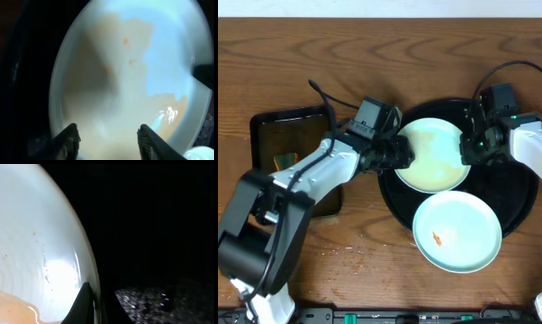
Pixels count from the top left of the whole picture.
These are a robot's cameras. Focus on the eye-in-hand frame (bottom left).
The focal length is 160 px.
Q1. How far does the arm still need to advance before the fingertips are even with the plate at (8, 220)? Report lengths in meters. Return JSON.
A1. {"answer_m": 0.021}

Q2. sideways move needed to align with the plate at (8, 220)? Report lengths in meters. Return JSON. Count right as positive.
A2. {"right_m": -0.051}

